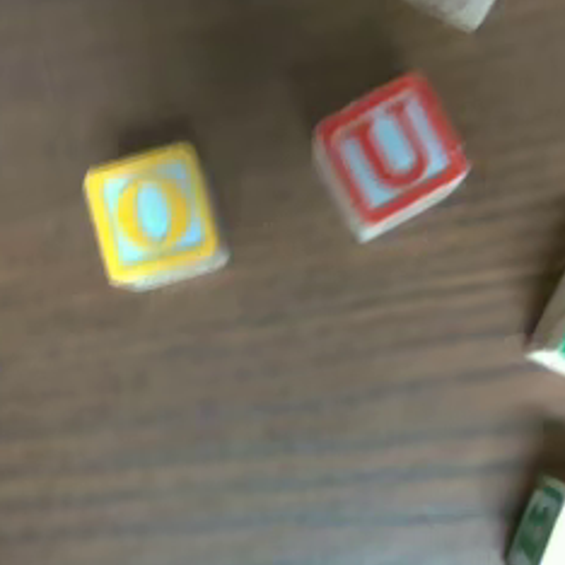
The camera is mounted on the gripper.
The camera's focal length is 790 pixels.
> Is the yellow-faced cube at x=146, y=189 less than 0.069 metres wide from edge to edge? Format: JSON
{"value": true}
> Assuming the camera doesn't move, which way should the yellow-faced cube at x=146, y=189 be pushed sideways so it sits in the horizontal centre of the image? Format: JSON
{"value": "right"}
